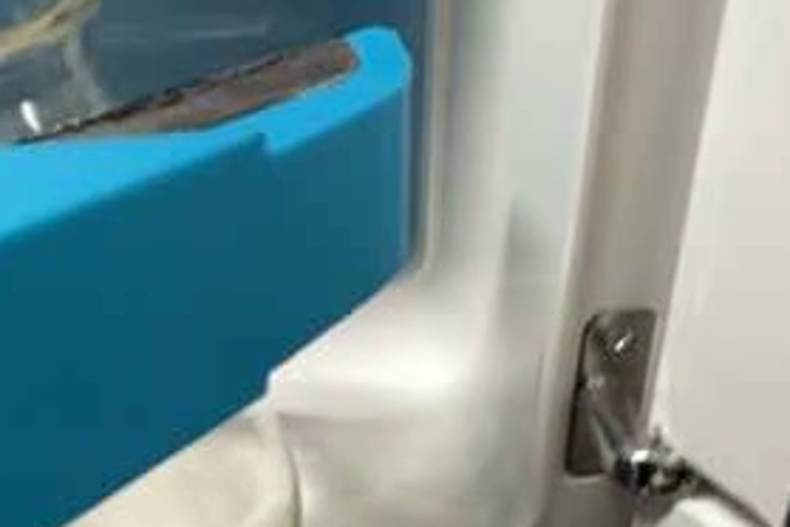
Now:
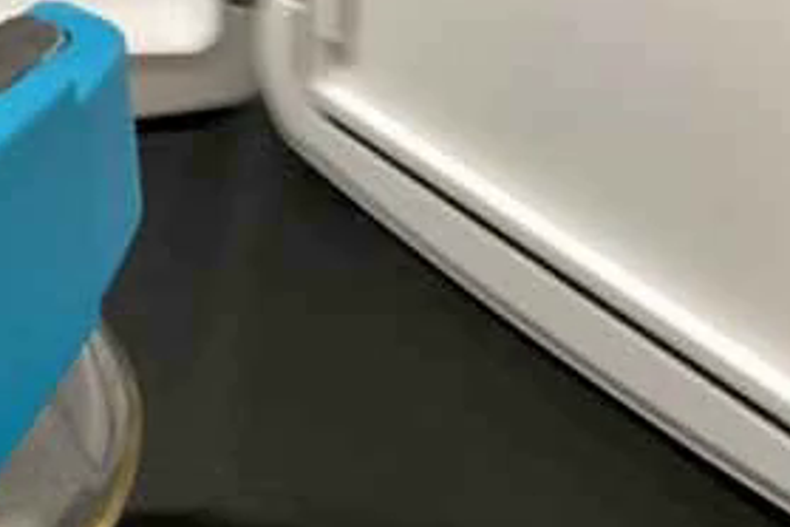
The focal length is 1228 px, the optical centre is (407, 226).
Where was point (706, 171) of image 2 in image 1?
out of view
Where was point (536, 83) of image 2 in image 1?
out of view
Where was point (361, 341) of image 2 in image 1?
out of view
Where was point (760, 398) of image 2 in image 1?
out of view
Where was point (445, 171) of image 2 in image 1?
out of view
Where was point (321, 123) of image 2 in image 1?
out of view
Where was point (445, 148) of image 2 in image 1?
out of view
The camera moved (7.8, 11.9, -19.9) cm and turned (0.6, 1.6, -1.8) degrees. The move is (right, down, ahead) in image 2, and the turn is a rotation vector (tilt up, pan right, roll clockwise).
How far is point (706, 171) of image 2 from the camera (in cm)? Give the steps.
In image 1: out of view, so can't triangulate
Depth by eye ≈ 27.0 cm
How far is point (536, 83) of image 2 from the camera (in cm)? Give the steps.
In image 1: out of view, so can't triangulate
Depth by eye ≈ 30.6 cm
